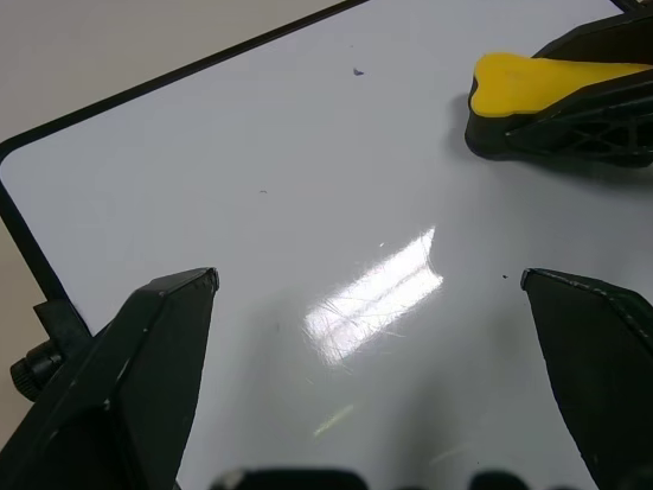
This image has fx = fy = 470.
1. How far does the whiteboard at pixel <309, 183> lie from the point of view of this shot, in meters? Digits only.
0.158
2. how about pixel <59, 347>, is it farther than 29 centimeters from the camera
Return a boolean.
False
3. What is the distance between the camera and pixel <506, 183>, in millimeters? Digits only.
167
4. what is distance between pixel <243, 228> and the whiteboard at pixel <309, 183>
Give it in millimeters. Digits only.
28
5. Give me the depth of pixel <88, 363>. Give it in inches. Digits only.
2.5
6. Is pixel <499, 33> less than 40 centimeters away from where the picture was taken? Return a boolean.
True
